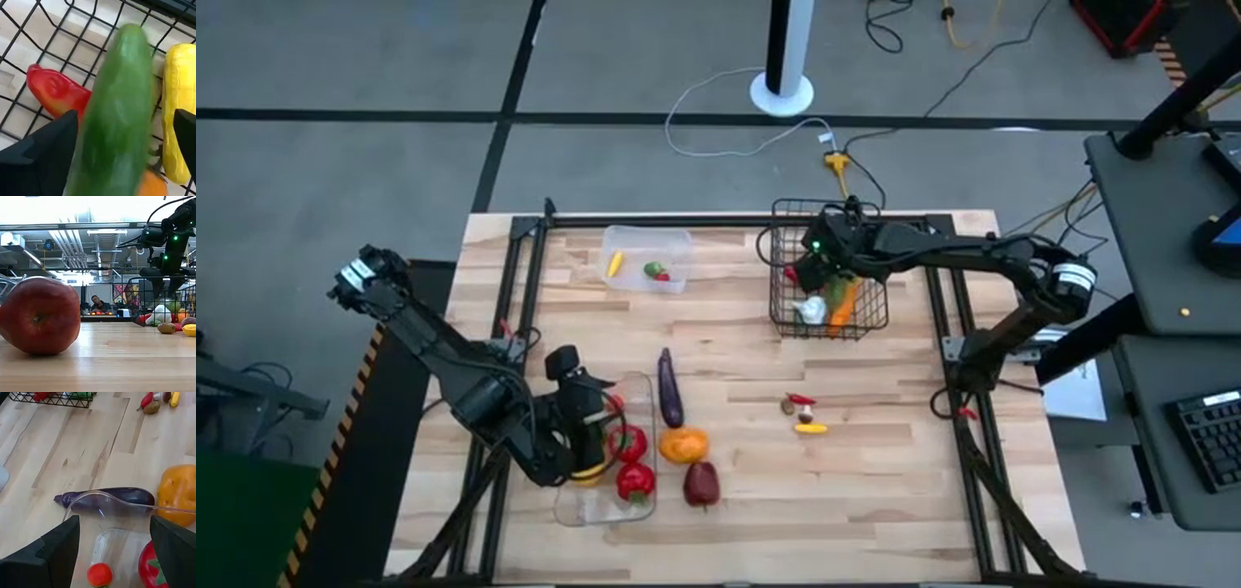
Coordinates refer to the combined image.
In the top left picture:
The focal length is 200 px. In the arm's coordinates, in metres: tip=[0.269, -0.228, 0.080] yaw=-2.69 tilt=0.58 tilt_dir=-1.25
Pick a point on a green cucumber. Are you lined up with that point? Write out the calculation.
Green cucumber: pixel (116, 118)
Spot straight below the gripper: (128, 120)
Error right in the picture ≈ -0.006 m
Error up in the picture ≈ 0.001 m
Picture right, in the arm's axes = (cos(yaw), sin(yaw)) = (cos(-2.69), sin(-2.69)) = (-0.900, -0.436)
Picture up, in the arm's axes = (-sin(yaw), cos(yaw)) = (0.436, -0.900)
Move = error right × picture right + error up × picture up = -0.006 × (-0.900, -0.436) + 0.001 × (0.436, -0.900) = (0.006, 0.002) m
Goal = tip + move = (0.269, -0.228) + (0.006, 0.002) = (0.275, -0.226) m
Distance to move = √(0.006² + 0.002²) = 0.006 m
Lined up (within 0.02 m)? 0.006 < 0.02, so yes
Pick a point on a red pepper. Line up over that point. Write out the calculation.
Red pepper: pixel (55, 91)
Spot straight below the gripper: (128, 120)
Error right in the picture ≈ -0.052 m
Error up in the picture ≈ 0.025 m
Picture right, in the arm's axes = (cos(yaw), sin(yaw)) = (cos(-2.69), sin(-2.69)) = (-0.900, -0.436)
Picture up, in the arm's axes = (-sin(yaw), cos(yaw)) = (0.436, -0.900)
Move = error right × picture right + error up × picture up = -0.052 × (-0.900, -0.436) + 0.025 × (0.436, -0.900) = (0.058, 0.000) m
Goal = tip + move = (0.269, -0.228) + (0.058, 0.000) = (0.327, -0.228) m
Distance to move = √(0.058² + 0.000²) = 0.058 m
Already lined up (within 0.02 m)? 0.058 ≥ 0.02, so no
